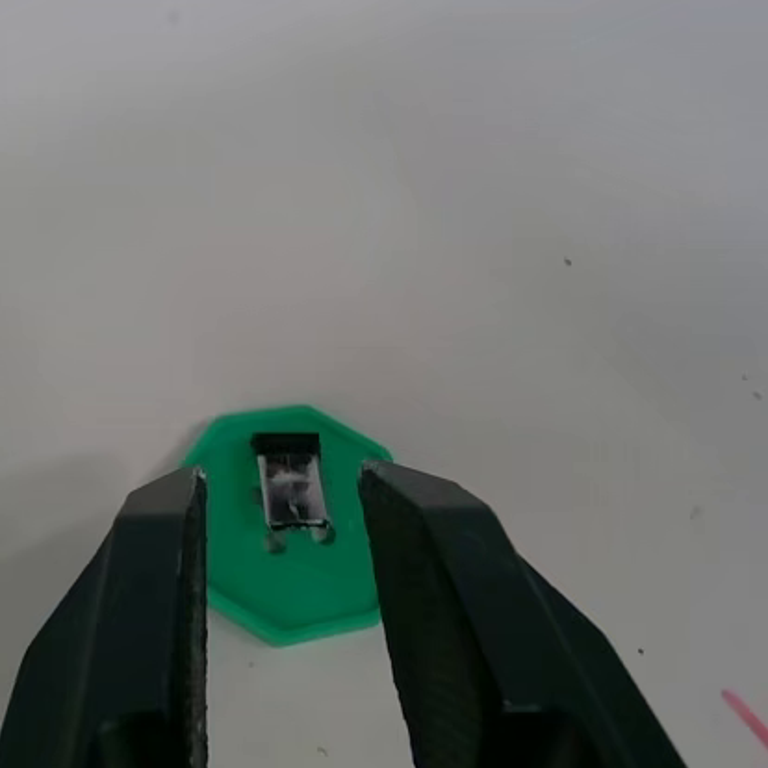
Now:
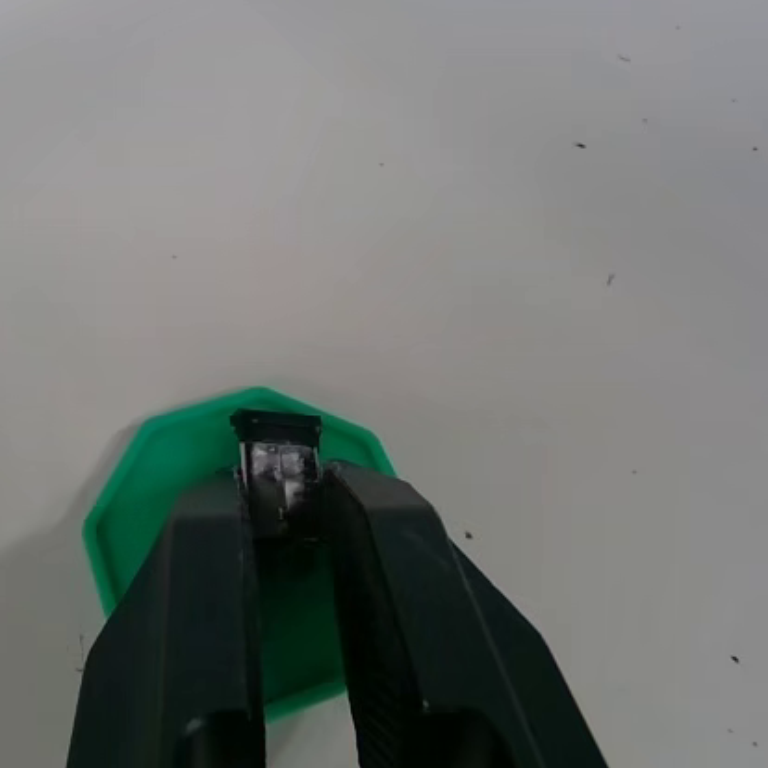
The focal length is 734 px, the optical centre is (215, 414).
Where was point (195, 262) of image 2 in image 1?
[261, 309]
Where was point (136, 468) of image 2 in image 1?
[207, 452]
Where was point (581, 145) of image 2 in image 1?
[569, 262]
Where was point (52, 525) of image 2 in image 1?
[137, 487]
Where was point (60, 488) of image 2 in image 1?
[145, 461]
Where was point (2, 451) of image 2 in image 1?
[102, 428]
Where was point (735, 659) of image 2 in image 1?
[644, 655]
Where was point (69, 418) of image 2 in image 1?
[155, 410]
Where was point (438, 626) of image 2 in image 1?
on the gripper
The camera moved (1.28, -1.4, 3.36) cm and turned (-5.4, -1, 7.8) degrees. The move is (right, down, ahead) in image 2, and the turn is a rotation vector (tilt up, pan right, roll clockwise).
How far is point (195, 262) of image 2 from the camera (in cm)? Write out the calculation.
Same point in image 1: (261, 309)
Lens distortion: small
With the camera's turn undone = (261, 309) rotated by (5.4, 1, -7.8) degrees = (255, 231)
Shift in x = 255 - 195 = 60 px
Pixels from centre = 255 - 215 = 40 px
Depth = (focal length * move right - pixels from centre * move ahead) / shift = (734 * 1.28 - 40 * 3.36) / 60 = (939.52 - 134.4) / 60 = 805.12 / 60 = 13.4 cm
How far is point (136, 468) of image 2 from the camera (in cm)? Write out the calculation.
Same point in image 1: (207, 452)
Lens distortion: small
With the camera's turn undone = (207, 452) rotated by (5.4, 1, -7.8) degrees = (220, 383)
Shift in y = 383 - 468 = -85 px
Pixels from centre = 383 - 414 = -31 px
Depth = (focal length * move down - pixels from centre * move ahead) / shift = (734 * (-1.4) - (-31) * 3.36) / (-85) = (-1027.6 - (-104.16)) / (-85) = -923.44 / (-85) = 10.9 cm
